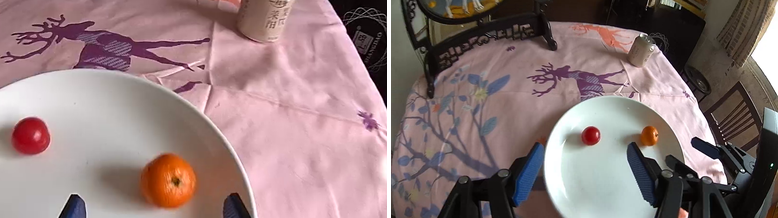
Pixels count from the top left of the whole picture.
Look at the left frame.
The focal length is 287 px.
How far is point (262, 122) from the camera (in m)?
0.256
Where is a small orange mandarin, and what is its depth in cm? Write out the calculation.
Location: (169, 181)
Edges: (145, 197), (192, 167)
Span in pixels = sqrt((192 - 145)^2 + (197 - 167)^2) = 56 px
True span ≈ 3.9 cm
Depth = focal length * true span / span in pixels = 287 * 3.9 / 56 = 20.0 cm
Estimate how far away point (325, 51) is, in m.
0.335
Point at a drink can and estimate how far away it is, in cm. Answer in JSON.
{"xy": [266, 11], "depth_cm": 30.4}
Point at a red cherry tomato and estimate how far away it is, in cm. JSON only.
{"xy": [30, 135], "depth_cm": 20.4}
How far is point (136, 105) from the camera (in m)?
0.238
